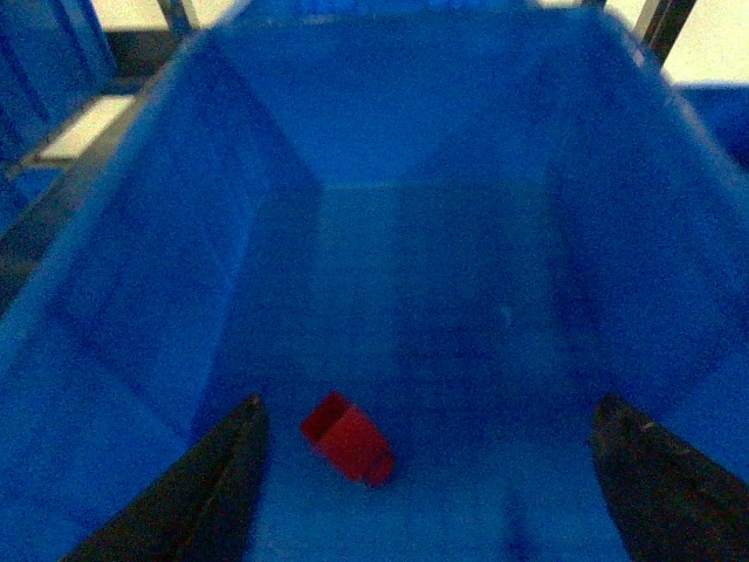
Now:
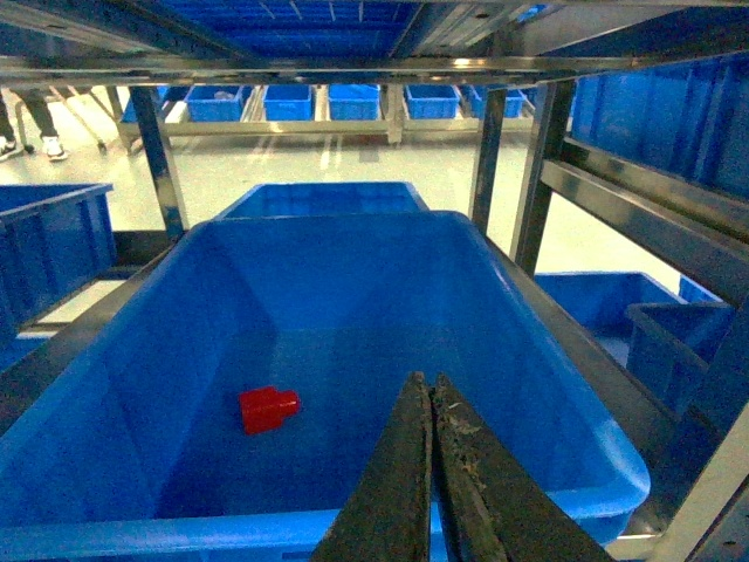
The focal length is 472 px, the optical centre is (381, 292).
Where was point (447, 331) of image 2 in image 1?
[552, 195]
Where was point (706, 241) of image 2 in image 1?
out of view
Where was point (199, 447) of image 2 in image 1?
[233, 362]
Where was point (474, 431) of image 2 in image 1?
on the gripper
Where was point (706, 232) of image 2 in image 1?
out of view
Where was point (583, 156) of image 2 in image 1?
out of view
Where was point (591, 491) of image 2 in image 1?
out of view
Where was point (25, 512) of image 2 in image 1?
out of view
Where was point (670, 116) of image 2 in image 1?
out of view
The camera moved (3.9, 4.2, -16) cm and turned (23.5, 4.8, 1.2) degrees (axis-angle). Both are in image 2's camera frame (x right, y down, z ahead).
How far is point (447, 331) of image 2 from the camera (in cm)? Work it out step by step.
Match in image 1: (552, 195)
Lens distortion: small
Without the rotation = (552, 195) rotated by (-23.5, -4.8, -1.2) degrees = (508, 388)
Shift in x = 508 - 447 = 61 px
Pixels from centre = 508 - 381 = 127 px
Depth = (focal length * move right - pixels from centre * move ahead) / shift = (472 * 3.9 - 127 * (-16)) / 61 = (1840.8 - (-2032)) / 61 = 3872.8 / 61 = 63.5 cm
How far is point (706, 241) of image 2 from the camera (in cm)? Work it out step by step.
Match in image 1: out of view, so can't triangulate
Estimated depth: about 50.6 cm
